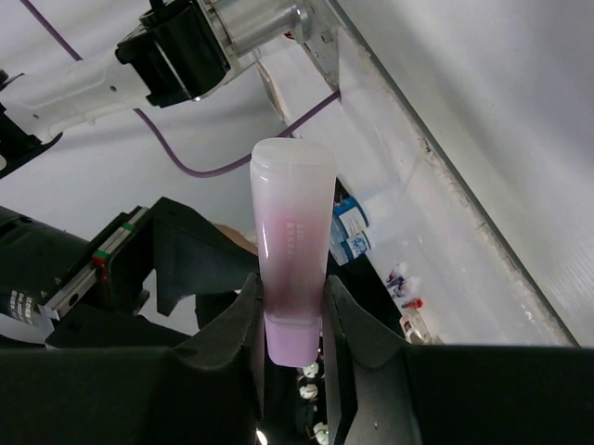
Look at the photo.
### Let me check the distance from the pale purple highlighter @ (x=290, y=250) to pixel (x=301, y=197). Answer in centimetres. A rough figure will do.
2 cm

### Now determine: pixel (x=576, y=217) or the pale purple highlighter @ (x=290, y=250), which is farther from the camera?
pixel (x=576, y=217)

### Taking 10 cm as the threshold, is pixel (x=398, y=373) beyond it from the camera? Yes or no?
no

